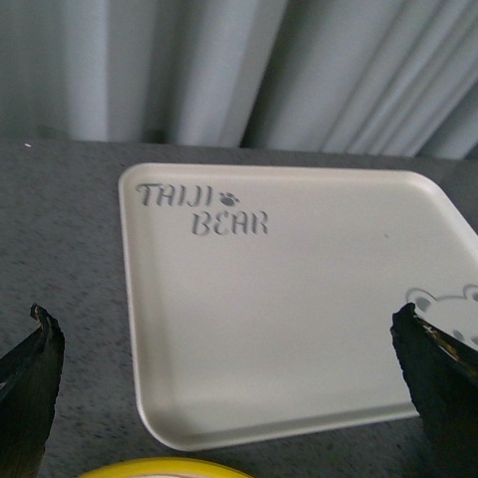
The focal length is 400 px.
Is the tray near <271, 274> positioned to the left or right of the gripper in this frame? Right
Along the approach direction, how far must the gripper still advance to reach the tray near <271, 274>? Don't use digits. Twenty-four centimetres
